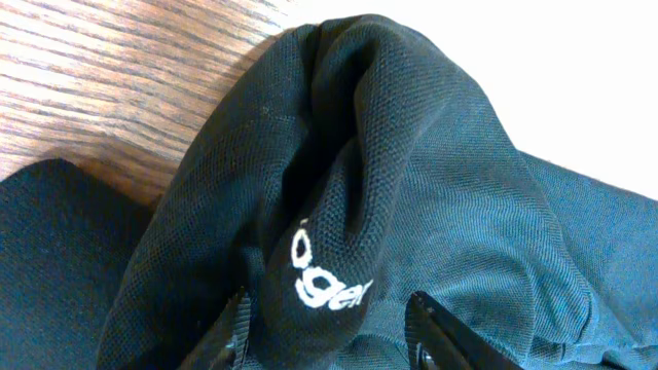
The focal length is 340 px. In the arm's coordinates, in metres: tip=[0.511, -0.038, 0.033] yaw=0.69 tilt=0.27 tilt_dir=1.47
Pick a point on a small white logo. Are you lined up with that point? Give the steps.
Small white logo: pixel (341, 297)
Where the gripper would land: (309, 246)
Error right in the image ≈ -0.002 m
Error up in the image ≈ 0.018 m, after correcting for the viewing angle (in raw pixels, the point is below the landing spot)
Image right, in the arm's axes = (cos(yaw), sin(yaw)) = (cos(0.69), sin(0.69)) = (0.771, 0.637)
Image up, in the arm's axes = (-sin(yaw), cos(yaw)) = (-0.637, 0.771)
Move = error right × image right + error up × image up = -0.002 × (0.771, 0.637) + 0.018 × (-0.637, 0.771) = (-0.013, 0.013) m
Goal = tip + move = (0.511, -0.038) + (-0.013, 0.013) = (0.498, -0.025) m
Length of the move = √((-0.013)² + 0.013²) = 0.018 m
Lined up (within 0.02 m)? 0.018 < 0.02, so yes
